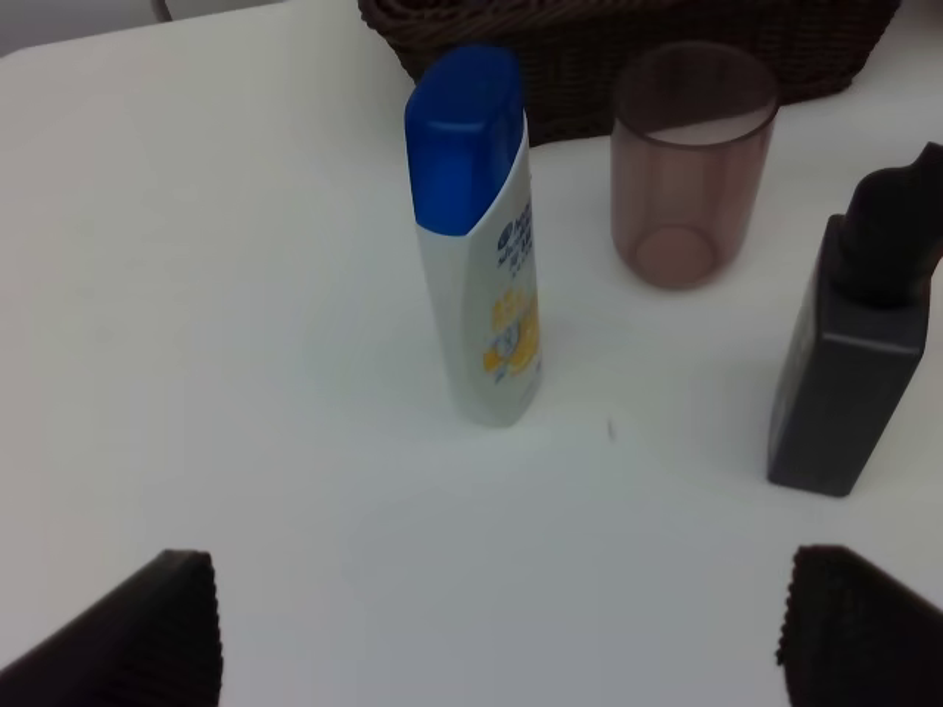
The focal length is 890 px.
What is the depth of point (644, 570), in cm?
37.8
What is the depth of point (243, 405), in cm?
44.0
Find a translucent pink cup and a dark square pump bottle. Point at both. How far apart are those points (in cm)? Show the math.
Translucent pink cup: at (693, 164), depth ~ 37.6 cm
Dark square pump bottle: at (855, 370), depth ~ 30.5 cm
Difference across the image ~ 9.2 cm
Depth difference = 37.6 - 30.5 = 7.1 cm
Straight-line distance = sqrt(difference across the image**2 + depth difference**2) = sqrt(9.2**2 + 7.1**2) = 11.6 cm
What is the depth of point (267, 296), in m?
0.48
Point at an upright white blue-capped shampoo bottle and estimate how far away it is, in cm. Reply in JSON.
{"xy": [479, 237], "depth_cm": 32.0}
